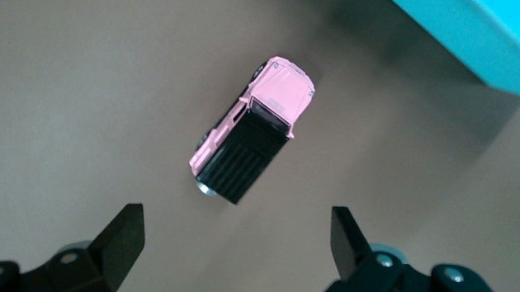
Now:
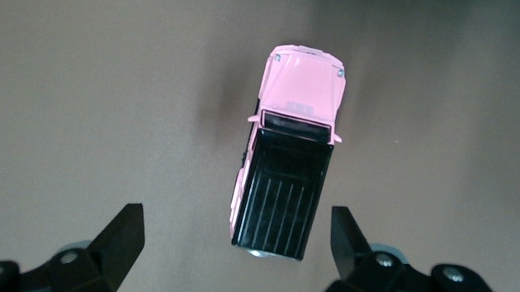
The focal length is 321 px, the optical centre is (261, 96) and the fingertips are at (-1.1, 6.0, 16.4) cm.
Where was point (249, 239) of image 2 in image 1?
[208, 178]
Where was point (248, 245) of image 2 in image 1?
[206, 182]
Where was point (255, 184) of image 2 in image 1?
[229, 143]
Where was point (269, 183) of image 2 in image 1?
[238, 147]
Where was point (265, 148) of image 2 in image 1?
[246, 122]
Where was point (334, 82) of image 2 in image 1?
[304, 97]
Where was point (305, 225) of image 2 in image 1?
[250, 183]
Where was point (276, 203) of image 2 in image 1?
[238, 161]
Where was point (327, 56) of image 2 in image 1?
[307, 78]
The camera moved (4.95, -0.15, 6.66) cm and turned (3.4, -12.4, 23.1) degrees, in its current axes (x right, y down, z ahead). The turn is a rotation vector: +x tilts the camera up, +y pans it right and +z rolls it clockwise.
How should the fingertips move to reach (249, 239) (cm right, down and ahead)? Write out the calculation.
In image 1: (208, 178)
Lens distortion: small
Corrected for the turn = (208, 178) rotated by (-3.4, 12.4, -23.1) degrees = (317, 199)
Disparity in x = 317 − 249 = 68 px
Pixels from centre = 317 − 261 = 56 px
Depth = (focal length × move right − pixels from centre × move ahead) ÷ disparity = (321 × 4.95 − 56 × 6.66) ÷ 68 = (1588.95 − 372.96) ÷ 68 = 1215.99 ÷ 68 = 17.9 cm
Right of the camera = (x − centre x) × depth ÷ focal length = (249 − 261) × 17.9 ÷ 321 = -0.7 cm
Down from the camera = (y − centre y) × depth ÷ focal length = (239 − 96) × 17.9 ÷ 321 = 8.0 cm
Offset = (right, down, depth) − fingertips = (-0.7, 8.0, 17.9) − (-1.1, 6.0, 16.4) = (0.4, 2.0, 1.5) cm
Between the fingers? no
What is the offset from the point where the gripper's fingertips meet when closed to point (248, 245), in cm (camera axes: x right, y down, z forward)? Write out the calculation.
In image 1: (206, 182)
Lens distortion: small
Corrected for the turn = (206, 182) rotated by (-3.4, 12.4, -23.1) degrees = (316, 203)
Disparity in x = 316 − 248 = 68 px
Pixels from centre = 316 − 261 = 55 px
Depth = (focal length × move right − pixels from centre × move ahead) ÷ disparity = (321 × 4.95 − 55 × 6.66) ÷ 68 = (1588.95 − 366.3) ÷ 68 = 1222.65 ÷ 68 = 18.0 cm
Right of the camera = (x − centre x) × depth ÷ focal length = (248 − 261) × 18.0 ÷ 321 = -0.7 cm
Down from the camera = (y − centre y) × depth ÷ focal length = (245 − 96) × 18.0 ÷ 321 = 8.4 cm
Offset = (right, down, depth) − fingertips = (-0.7, 8.4, 18.0) − (-1.1, 6.0, 16.4) = (0.4, 2.4, 1.6) cm
Between the fingers? no
